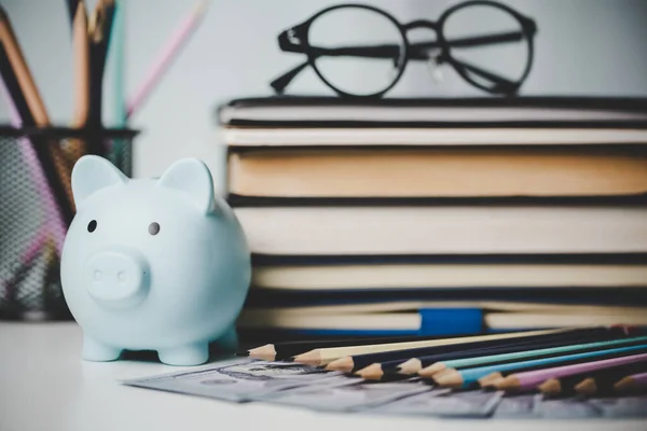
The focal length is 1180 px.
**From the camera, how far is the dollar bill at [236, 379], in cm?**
49.2 cm

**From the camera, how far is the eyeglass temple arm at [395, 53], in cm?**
68.2 cm

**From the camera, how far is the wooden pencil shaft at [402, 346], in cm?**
52.8 cm

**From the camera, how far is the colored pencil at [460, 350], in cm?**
51.1 cm

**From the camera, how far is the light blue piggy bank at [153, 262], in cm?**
51.4 cm

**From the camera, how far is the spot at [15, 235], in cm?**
65.4 cm

